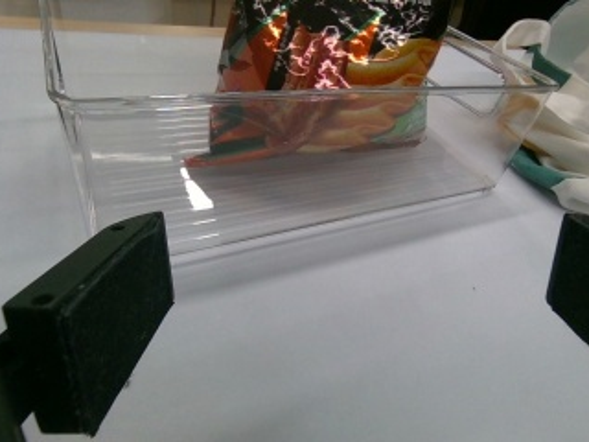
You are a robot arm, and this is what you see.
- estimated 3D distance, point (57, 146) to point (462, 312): 9.5 inches
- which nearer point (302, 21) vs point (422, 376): point (422, 376)
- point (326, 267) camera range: 7.7 inches
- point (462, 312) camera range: 7.3 inches
